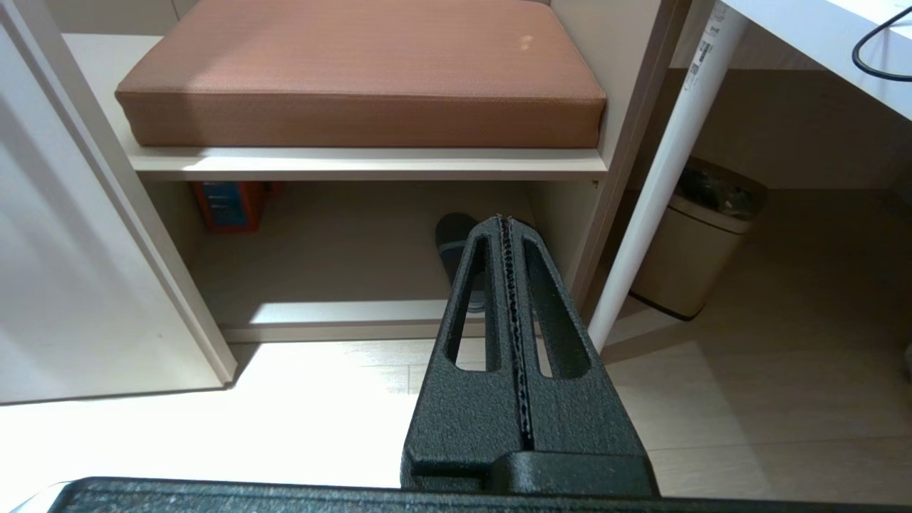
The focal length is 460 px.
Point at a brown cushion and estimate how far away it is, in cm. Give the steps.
Position in the image: (356, 71)
Edges: (128, 72), (592, 74)
Size in the image = √((592 - 128)² + (74 - 72)²) = 464 px
Physical size ≈ 68.7 cm
Distance = focal length × physical size / size in the image = 460 × 68.7 / 464 = 68.1 cm
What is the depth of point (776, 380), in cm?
95.8
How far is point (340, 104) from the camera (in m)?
0.66
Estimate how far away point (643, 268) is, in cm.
102.0
